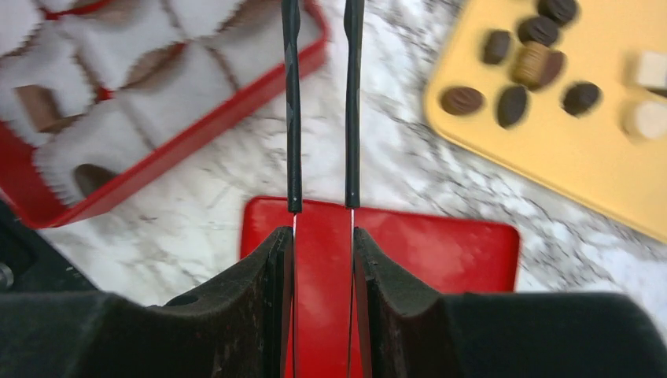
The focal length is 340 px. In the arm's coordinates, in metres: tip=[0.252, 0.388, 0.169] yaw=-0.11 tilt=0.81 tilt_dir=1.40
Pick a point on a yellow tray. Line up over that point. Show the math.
Yellow tray: pixel (575, 153)
Spot straight below the gripper: (320, 201)
Gap right in the picture ≈ 0.231 m
Gap up in the picture ≈ 0.040 m
Picture right, in the arm's axes = (cos(yaw), sin(yaw)) = (cos(-0.11), sin(-0.11)) = (0.994, -0.110)
Picture up, in the arm's axes = (-sin(yaw), cos(yaw)) = (0.110, 0.994)
Move = gap right × picture right + gap up × picture up = 0.231 × (0.994, -0.110) + 0.040 × (0.110, 0.994) = (0.234, 0.014) m
Goal = tip + move = (0.252, 0.388) + (0.234, 0.014) = (0.486, 0.402) m
Distance to move = √(0.234² + 0.014²) = 0.234 m
Already lined up (within 0.02 m)? 0.234 ≥ 0.02, so no
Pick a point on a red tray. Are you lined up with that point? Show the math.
Red tray: pixel (459, 252)
Spot straight below the gripper: (320, 201)
Gap right in the picture ≈ 0.126 m
Gap up in the picture ≈ -0.049 m
Picture right, in the arm's axes = (cos(yaw), sin(yaw)) = (cos(-0.11), sin(-0.11)) = (0.994, -0.110)
Picture up, in the arm's axes = (-sin(yaw), cos(yaw)) = (0.110, 0.994)
Move = gap right × picture right + gap up × picture up = 0.126 × (0.994, -0.110) + (-0.049) × (0.110, 0.994) = (0.120, -0.063) m
Goal = tip + move = (0.252, 0.388) + (0.120, -0.063) = (0.372, 0.325) m
Distance to move = √(0.120² + (-0.063)²) = 0.136 m
Lined up (within 0.02 m)? 0.136 ≥ 0.02, so no
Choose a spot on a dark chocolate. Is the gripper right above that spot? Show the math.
Dark chocolate: pixel (513, 102)
Spot straight below the gripper: (320, 201)
Gap right in the picture ≈ 0.162 m
Gap up in the picture ≈ 0.081 m
Picture right, in the arm's axes = (cos(yaw), sin(yaw)) = (cos(-0.11), sin(-0.11)) = (0.994, -0.110)
Picture up, in the arm's axes = (-sin(yaw), cos(yaw)) = (0.110, 0.994)
Move = gap right × picture right + gap up × picture up = 0.162 × (0.994, -0.110) + 0.081 × (0.110, 0.994) = (0.170, 0.063) m
Goal = tip + move = (0.252, 0.388) + (0.170, 0.063) = (0.422, 0.451) m
Distance to move = √(0.170² + 0.063²) = 0.181 m
Lined up (within 0.02 m)? 0.181 ≥ 0.02, so no
